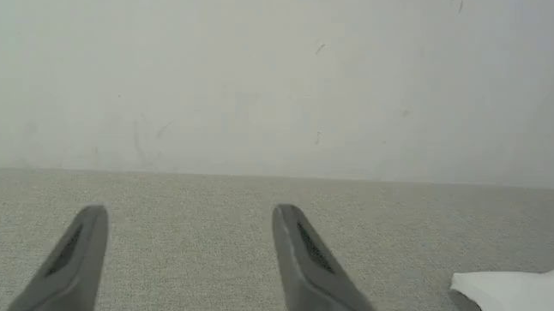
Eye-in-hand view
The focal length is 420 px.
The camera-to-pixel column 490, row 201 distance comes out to 52 cm.
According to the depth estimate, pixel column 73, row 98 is 52 cm from the camera.
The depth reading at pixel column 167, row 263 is 30 cm.
